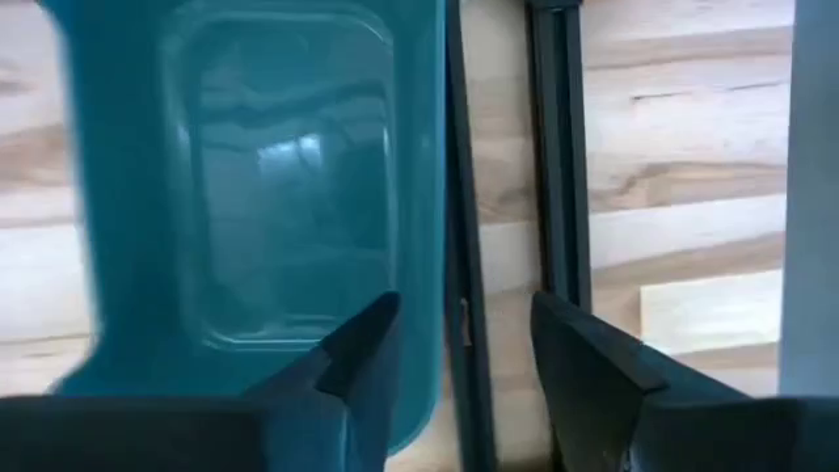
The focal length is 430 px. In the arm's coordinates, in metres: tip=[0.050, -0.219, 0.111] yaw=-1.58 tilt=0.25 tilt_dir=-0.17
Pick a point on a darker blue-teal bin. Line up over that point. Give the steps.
Darker blue-teal bin: pixel (257, 105)
Spot straight below the gripper: (435, 251)
Error right in the image ≈ -0.085 m
Error up in the image ≈ 0.070 m
Image right, in the arm's axes = (cos(yaw), sin(yaw)) = (cos(-1.58), sin(-1.58)) = (-0.009, -1.000)
Image up, in the arm's axes = (-sin(yaw), cos(yaw)) = (1.000, -0.009)
Move = error right × image right + error up × image up = -0.085 × (-0.009, -1.000) + 0.070 × (1.000, -0.009) = (0.071, 0.084) m
New position = tip + move = (0.050, -0.219) + (0.071, 0.084) = (0.121, -0.135) m
Length of the move = √(0.071² + 0.084²) = 0.110 m
Already lined up (within 0.02 m)? 0.110 ≥ 0.02, so no
